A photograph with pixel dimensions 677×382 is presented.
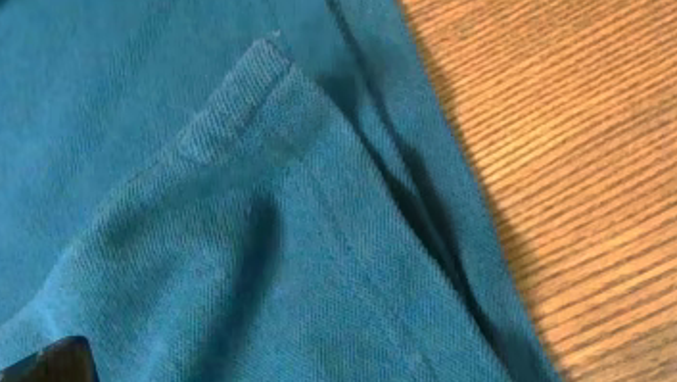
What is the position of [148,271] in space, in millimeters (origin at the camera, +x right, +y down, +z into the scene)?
(-56, 23, 195)

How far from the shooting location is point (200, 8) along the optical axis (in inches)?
8.09

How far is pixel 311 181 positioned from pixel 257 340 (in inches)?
1.87

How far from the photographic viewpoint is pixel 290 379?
0.589ft

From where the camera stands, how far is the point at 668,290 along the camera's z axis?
0.489 ft

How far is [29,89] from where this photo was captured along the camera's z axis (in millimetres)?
225

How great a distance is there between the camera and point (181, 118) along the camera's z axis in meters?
0.203

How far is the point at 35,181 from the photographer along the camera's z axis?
0.720 feet

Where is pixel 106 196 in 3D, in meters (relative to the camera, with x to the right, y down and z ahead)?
(-0.073, 0.001, 0.208)

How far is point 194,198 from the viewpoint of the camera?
19.5 cm

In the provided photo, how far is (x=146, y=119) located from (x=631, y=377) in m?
0.161

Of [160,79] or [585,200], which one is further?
[160,79]

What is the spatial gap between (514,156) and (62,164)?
0.148m

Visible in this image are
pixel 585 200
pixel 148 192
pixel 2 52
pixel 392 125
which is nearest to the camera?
pixel 585 200

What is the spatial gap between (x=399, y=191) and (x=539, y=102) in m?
0.046

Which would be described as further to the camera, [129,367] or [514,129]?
[129,367]

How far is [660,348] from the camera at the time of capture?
0.487ft

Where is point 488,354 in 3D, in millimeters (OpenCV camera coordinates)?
(39, 42, 160)

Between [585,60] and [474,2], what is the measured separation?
0.036 m

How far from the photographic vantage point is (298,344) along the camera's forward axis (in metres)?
0.180

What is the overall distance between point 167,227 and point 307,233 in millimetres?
44

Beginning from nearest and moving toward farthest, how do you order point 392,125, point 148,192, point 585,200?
point 585,200 < point 392,125 < point 148,192
